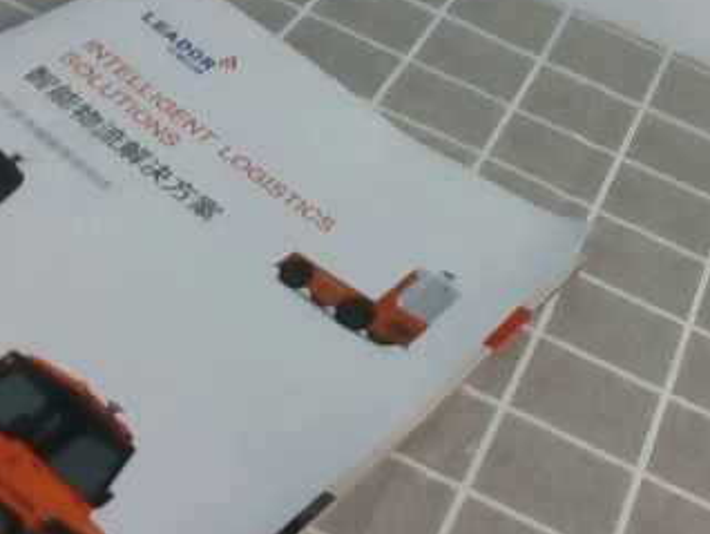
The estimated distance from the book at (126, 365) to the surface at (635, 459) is 6 in.
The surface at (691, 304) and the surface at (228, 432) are 7 in apart.
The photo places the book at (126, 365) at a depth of 16 in.
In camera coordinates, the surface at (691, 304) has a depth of 19 in.
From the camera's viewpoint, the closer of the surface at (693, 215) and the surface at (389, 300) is the surface at (389, 300).
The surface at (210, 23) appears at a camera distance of 21 in.
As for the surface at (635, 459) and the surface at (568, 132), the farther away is the surface at (568, 132).
